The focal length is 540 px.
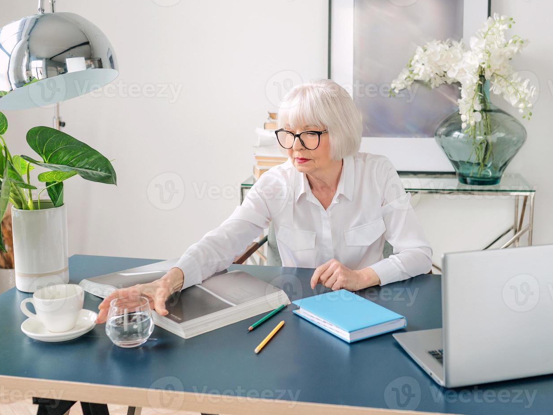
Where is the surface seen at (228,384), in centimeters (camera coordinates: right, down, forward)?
(-8, 30, 93)

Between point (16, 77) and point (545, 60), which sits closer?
point (16, 77)

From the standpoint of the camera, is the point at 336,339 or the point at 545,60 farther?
the point at 545,60

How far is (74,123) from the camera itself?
3.05 meters

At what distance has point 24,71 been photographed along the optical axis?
1.23m

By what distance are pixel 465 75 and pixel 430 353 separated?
155 centimetres

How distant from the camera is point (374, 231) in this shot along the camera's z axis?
181 centimetres

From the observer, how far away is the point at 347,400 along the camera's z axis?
0.88m

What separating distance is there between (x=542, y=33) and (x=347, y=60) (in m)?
0.90

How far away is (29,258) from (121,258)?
38 cm

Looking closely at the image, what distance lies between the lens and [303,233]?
1.82 meters

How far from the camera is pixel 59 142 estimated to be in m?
1.35

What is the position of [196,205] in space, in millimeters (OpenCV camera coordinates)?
(-445, -11, 2992)

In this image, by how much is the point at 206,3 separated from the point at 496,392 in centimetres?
242

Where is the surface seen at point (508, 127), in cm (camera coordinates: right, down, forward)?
(98, -34, 227)

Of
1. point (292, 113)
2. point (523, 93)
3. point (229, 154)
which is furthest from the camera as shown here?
point (229, 154)

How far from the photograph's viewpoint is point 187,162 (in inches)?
116

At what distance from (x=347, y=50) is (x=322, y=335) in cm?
181

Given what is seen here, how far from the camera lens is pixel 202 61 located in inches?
111

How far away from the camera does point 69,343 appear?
110 centimetres

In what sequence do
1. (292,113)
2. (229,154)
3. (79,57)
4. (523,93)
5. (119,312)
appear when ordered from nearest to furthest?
1. (119,312)
2. (79,57)
3. (292,113)
4. (523,93)
5. (229,154)

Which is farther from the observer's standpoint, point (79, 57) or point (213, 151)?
point (213, 151)

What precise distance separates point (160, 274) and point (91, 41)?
60 cm
